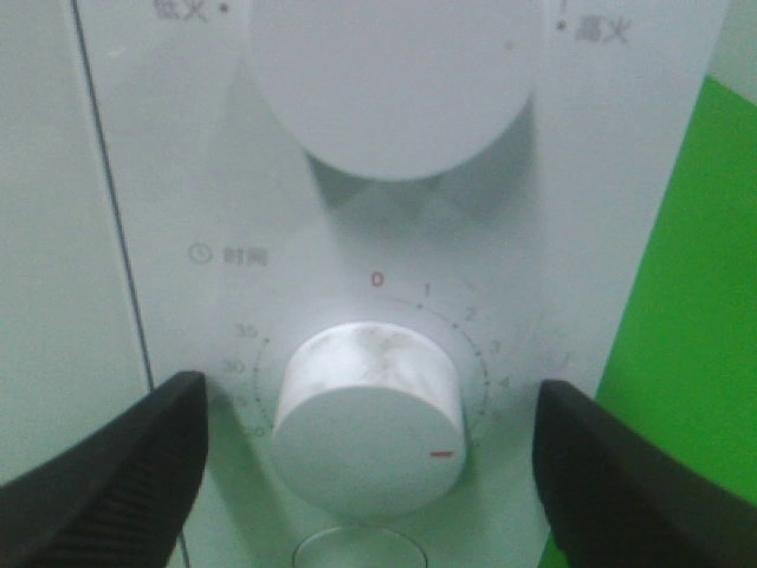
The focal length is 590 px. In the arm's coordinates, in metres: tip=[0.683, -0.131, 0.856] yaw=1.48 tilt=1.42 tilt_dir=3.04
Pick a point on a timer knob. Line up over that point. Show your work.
Timer knob: at (369, 414)
Where the gripper would land: (379, 415)
Error right in the picture ≈ -0.003 m
Error up in the picture ≈ -0.009 m
Picture right, in the arm's axes = (cos(yaw), sin(yaw)) = (cos(1.48), sin(1.48)) = (0.091, 0.996)
Picture up, in the arm's axes = (-sin(yaw), cos(yaw)) = (-0.996, 0.091)
Move = error right * picture right + error up * picture up = -0.003 * (0.091, 0.996) + (-0.009) * (-0.996, 0.091) = (0.009, -0.004) m
New position = tip + move = (0.683, -0.131) + (0.009, -0.004) = (0.692, -0.135) m
Distance to move = sqrt(0.009^2 + (-0.004)^2) = 0.010 m
Lined up to begin with (within 0.02 m)? 0.010 < 0.02, so yes
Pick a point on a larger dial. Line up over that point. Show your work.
Larger dial: at (390, 83)
Where the gripper would land: (379, 415)
Error right in the picture ≈ -0.004 m
Error up in the picture ≈ -0.010 m (measured parallel to the ground, though from here the point appears above the landing spot)
Picture right, in the arm's axes = (cos(yaw), sin(yaw)) = (cos(1.48), sin(1.48)) = (0.091, 0.996)
Picture up, in the arm's axes = (-sin(yaw), cos(yaw)) = (-0.996, 0.091)
Move = error right * picture right + error up * picture up = -0.004 * (0.091, 0.996) + (-0.010) * (-0.996, 0.091) = (0.010, -0.005) m
New position = tip + move = (0.683, -0.131) + (0.010, -0.005) = (0.693, -0.136) m
Distance to move = sqrt(0.010^2 + (-0.005)^2) = 0.011 m
Lined up to begin with (within 0.02 m)? 0.011 < 0.02, so yes
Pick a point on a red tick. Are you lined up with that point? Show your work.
Red tick: at (444, 453)
Where the gripper would land: (379, 415)
Error right in the picture ≈ 0.012 m
Error up in the picture ≈ -0.010 m
Picture right, in the arm's axes = (cos(yaw), sin(yaw)) = (cos(1.48), sin(1.48)) = (0.091, 0.996)
Picture up, in the arm's axes = (-sin(yaw), cos(yaw)) = (-0.996, 0.091)
Move = error right * picture right + error up * picture up = 0.012 * (0.091, 0.996) + (-0.010) * (-0.996, 0.091) = (0.011, 0.011) m
New position = tip + move = (0.683, -0.131) + (0.011, 0.011) = (0.694, -0.120) m
Distance to move = sqrt(0.011^2 + 0.011^2) = 0.016 m
Lined up (within 0.02 m)? 0.016 < 0.02, so yes
